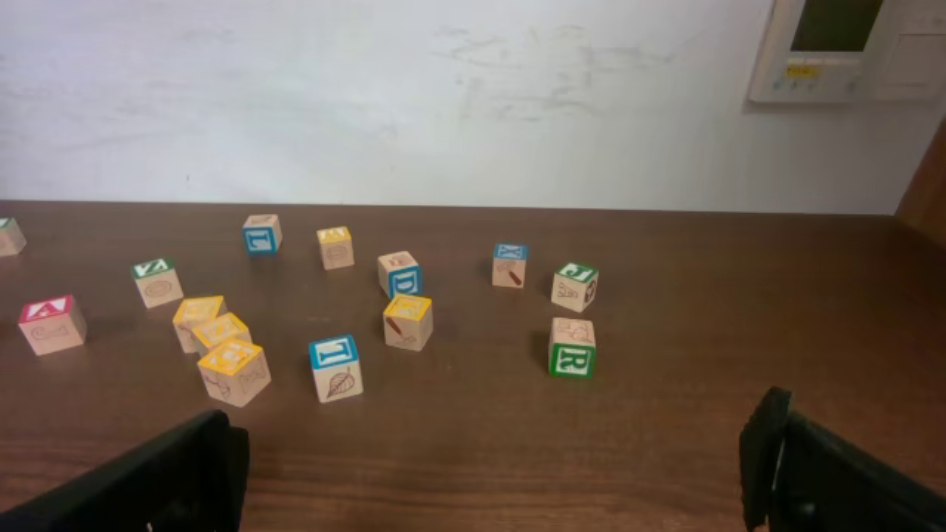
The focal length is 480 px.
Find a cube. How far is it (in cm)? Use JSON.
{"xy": [50, 318], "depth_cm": 35.8}
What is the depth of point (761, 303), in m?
0.447
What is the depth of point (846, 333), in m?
0.408
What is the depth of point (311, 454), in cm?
29.1
